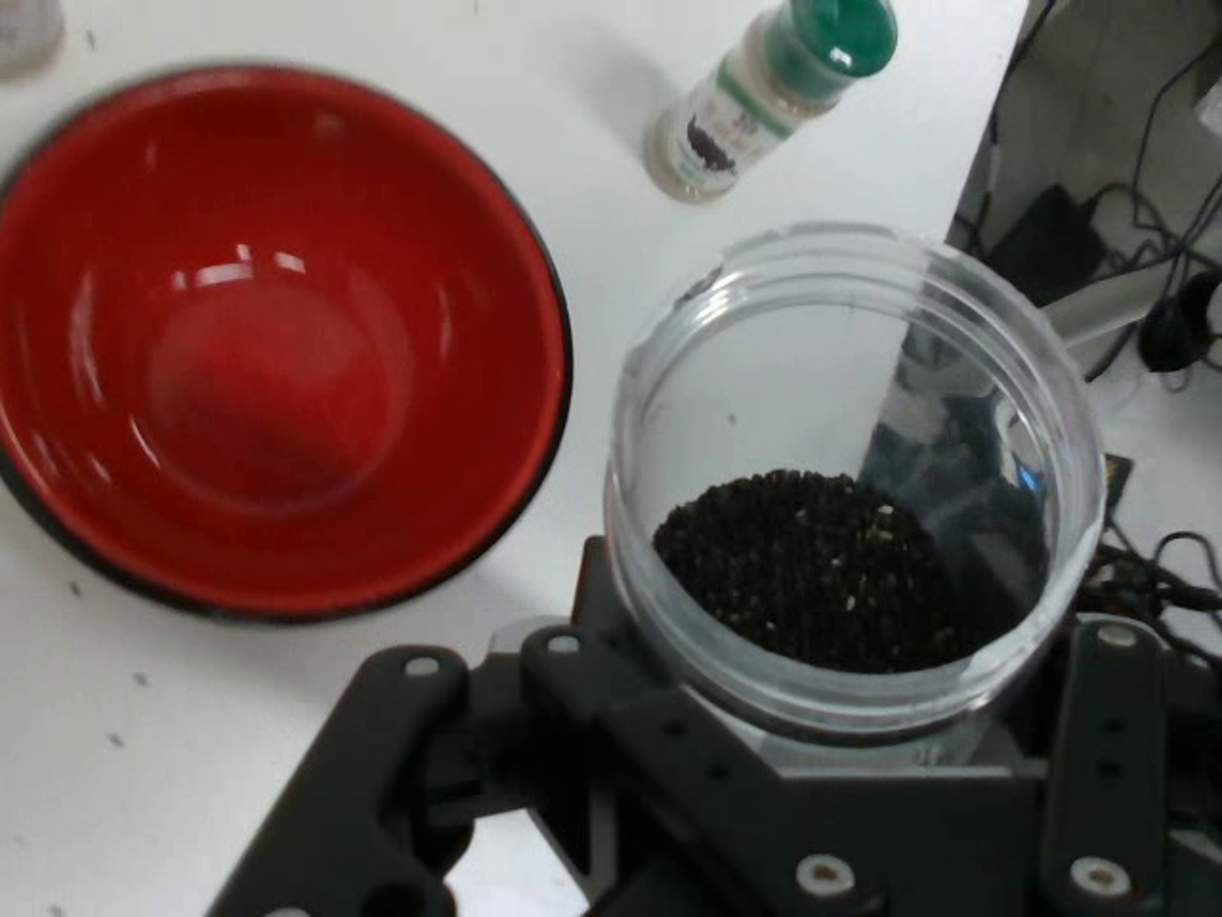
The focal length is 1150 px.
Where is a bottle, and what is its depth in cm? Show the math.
Location: (808, 48)
Opposite edges: (737, 47), (799, 126)
Apparent span = √((799 − 737)² + (126 − 47)²) = 100 px
True span ≈ 3.2 cm
Depth = focal length × true span ÷ apparent span = 1150 × 3.2 ÷ 100 = 36.8 cm
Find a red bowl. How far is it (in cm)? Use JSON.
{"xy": [287, 352], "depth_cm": 35.8}
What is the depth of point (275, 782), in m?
0.337
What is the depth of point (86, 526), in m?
0.273
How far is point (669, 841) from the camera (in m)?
0.107
